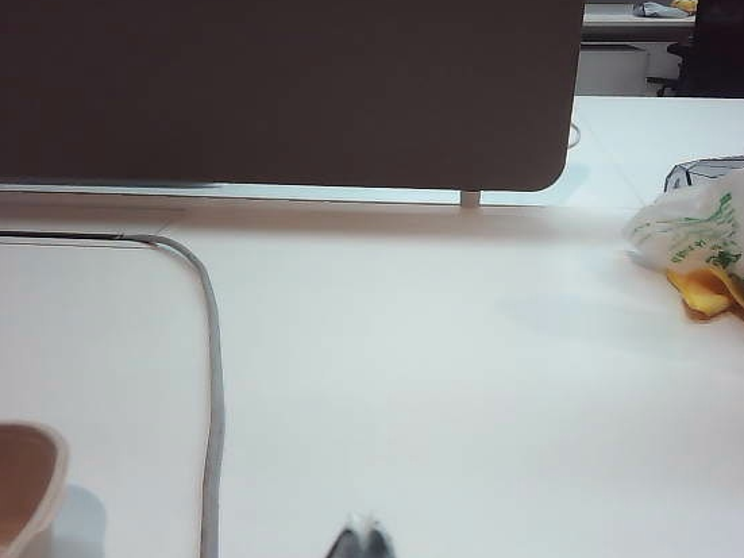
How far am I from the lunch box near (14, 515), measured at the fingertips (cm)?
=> 27.4
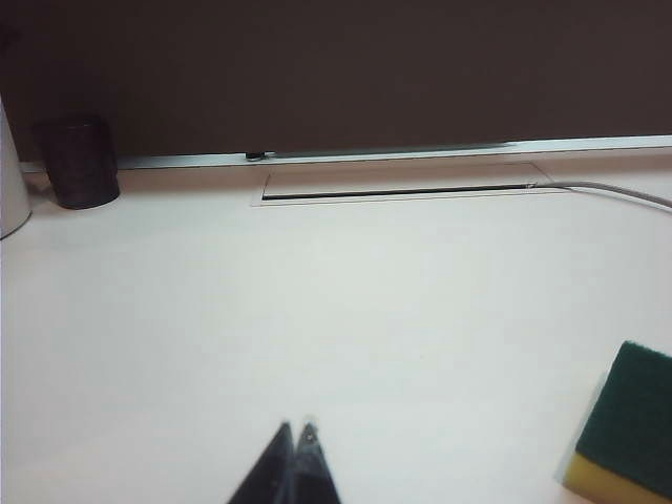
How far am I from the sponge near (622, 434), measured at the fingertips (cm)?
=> 22.4
